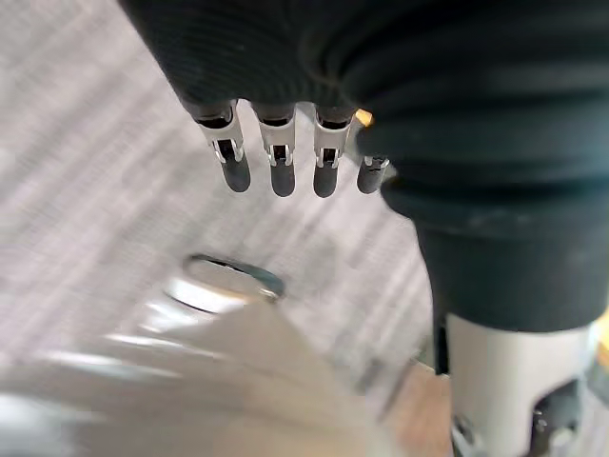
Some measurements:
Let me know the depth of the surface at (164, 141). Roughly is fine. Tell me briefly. It's about 51 cm away.
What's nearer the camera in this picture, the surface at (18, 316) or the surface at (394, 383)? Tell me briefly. Going with the surface at (18, 316).
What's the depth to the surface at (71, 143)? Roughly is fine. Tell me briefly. It's roughly 47 cm from the lens.
